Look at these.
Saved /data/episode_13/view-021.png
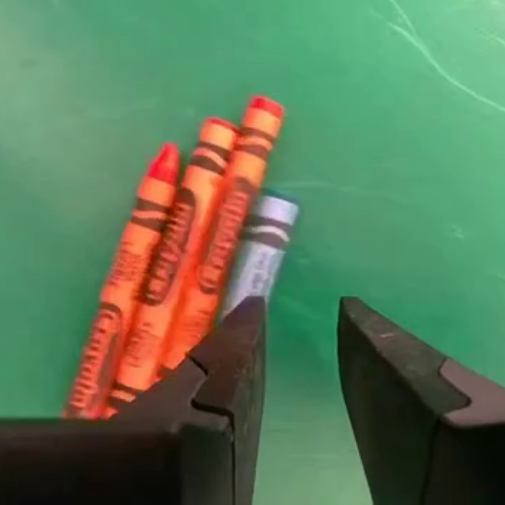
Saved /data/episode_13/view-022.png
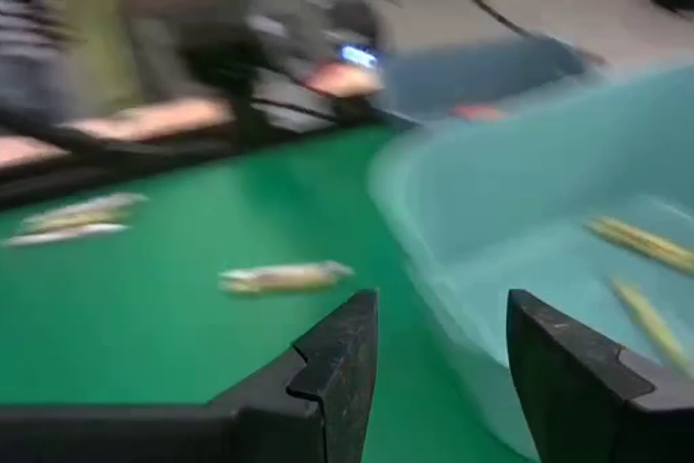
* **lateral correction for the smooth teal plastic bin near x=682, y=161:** Right
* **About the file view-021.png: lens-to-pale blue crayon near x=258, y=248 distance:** 12 cm
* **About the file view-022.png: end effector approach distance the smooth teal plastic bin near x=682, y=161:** 25 cm
